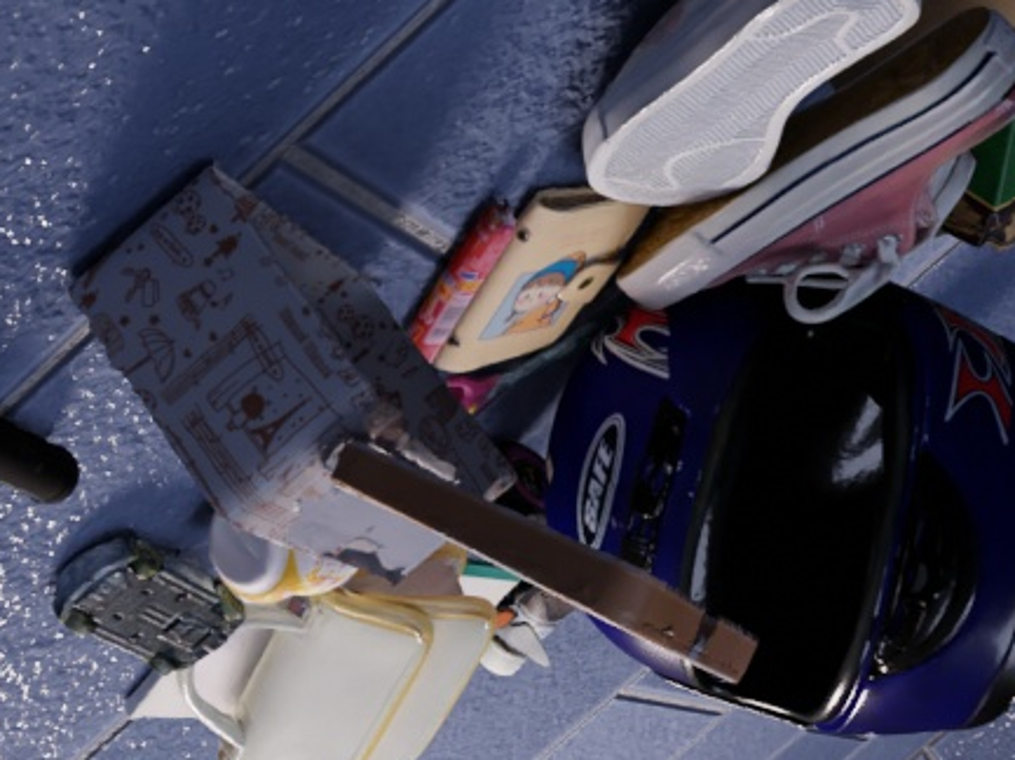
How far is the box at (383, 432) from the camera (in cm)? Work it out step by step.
Endpoints: (192, 176), (738, 683)
Physical size ~ 29.4 cm
Size in pixels = sqrt((738 - 192)**2 + (683 - 176)**2) = 745 px
Focal length ~ 2150 px
Distance = focal length * physical size / size in pixels = 2150 * 29.4 / 745 = 84.8 cm
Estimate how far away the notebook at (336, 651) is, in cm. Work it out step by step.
Endpoints: (133, 708), (542, 648)
Physical size ~ 23.7 cm
Size in pixels = sqrt((542 - 133)**2 + (708 - 648)**2) = 413 px
Distance = focal length * physical size / size in pixels = 2150 * 23.7 / 413 = 123.4 cm
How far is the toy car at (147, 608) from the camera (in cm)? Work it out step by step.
Endpoints: (62, 565), (227, 640)
Physical size ~ 9.0 cm
Size in pixels = sqrt((227 - 62)**2 + (640 - 565)**2) = 181 px
Distance = focal length * physical size / size in pixels = 2150 * 9.0 / 181 = 106.9 cm
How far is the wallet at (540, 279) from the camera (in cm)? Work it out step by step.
Endpoints: (584, 186), (477, 371)
Physical size ~ 10.5 cm
Size in pixels = sqrt((584 - 477)**2 + (371 - 186)**2) = 214 px
Distance = focal length * physical size / size in pixels = 2150 * 10.5 / 214 = 105.5 cm
